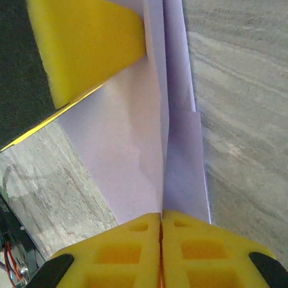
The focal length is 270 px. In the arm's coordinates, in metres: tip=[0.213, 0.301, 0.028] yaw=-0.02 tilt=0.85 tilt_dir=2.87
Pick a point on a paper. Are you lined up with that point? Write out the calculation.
Paper: pixel (136, 143)
Where the gripper would land if lowered straight down: (181, 213)
Offset right in the image ≈ -0.023 m
Offset up in the image ≈ 0.023 m
Image right, in the arm's axes = (cos(yaw), sin(yaw)) = (cos(-0.02), sin(-0.02)) = (1.000, -0.020)
Image up, in the arm's axes = (-sin(yaw), cos(yaw)) = (0.020, 1.000)
Move = offset right × image right + offset up × image up = -0.023 × (1.000, -0.020) + 0.023 × (0.020, 1.000) = (-0.023, 0.023) m
New position = tip + move = (0.213, 0.301) + (-0.023, 0.023) = (0.190, 0.324) m
Length of the move = √((-0.023)² + 0.023²) = 0.033 m
Lined up (within 0.02 m)? 0.033 ≥ 0.02, so no
